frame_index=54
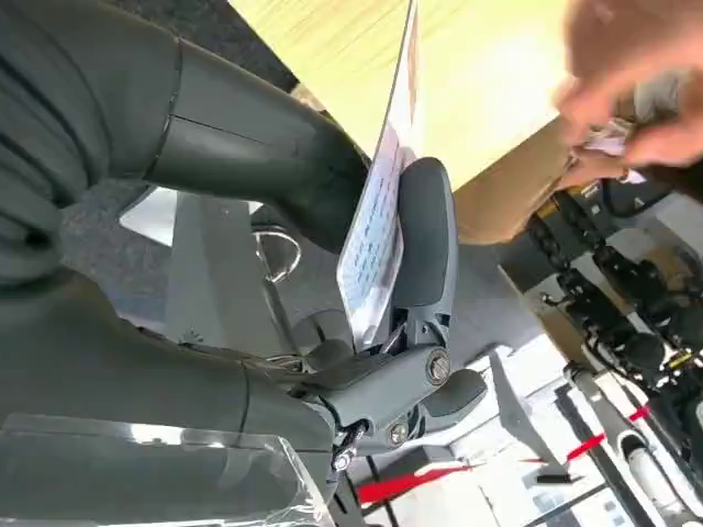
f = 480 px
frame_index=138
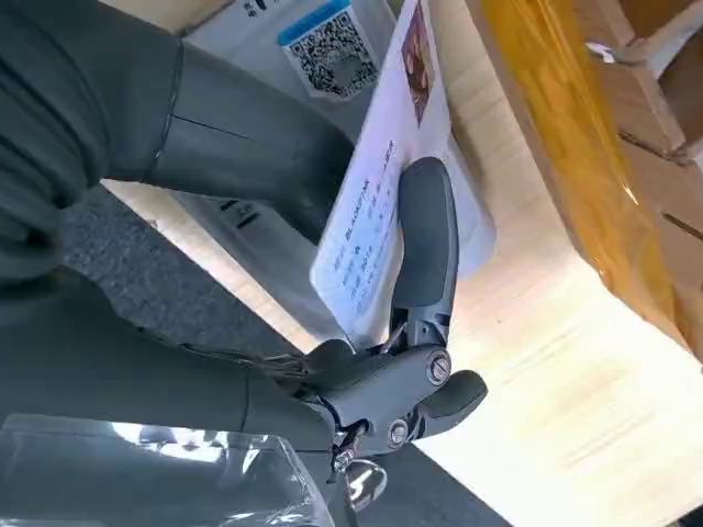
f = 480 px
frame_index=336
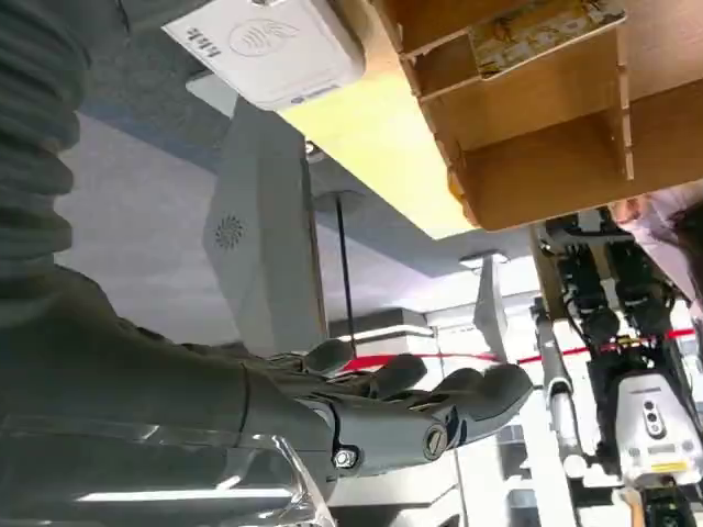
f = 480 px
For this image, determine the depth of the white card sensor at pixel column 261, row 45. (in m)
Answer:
0.28
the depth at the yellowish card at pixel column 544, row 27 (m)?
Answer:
0.18
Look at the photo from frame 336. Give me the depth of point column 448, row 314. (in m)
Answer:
5.85
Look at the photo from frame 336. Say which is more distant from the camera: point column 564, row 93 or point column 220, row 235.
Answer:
point column 220, row 235
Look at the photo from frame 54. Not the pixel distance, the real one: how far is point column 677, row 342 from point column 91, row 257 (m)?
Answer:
1.85
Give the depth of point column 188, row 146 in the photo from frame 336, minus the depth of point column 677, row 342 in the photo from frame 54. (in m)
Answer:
0.29
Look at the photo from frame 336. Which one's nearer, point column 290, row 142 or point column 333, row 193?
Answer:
point column 290, row 142
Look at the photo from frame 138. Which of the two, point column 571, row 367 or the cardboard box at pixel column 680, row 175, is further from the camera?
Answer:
point column 571, row 367
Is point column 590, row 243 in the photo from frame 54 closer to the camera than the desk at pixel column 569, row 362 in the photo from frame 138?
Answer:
no
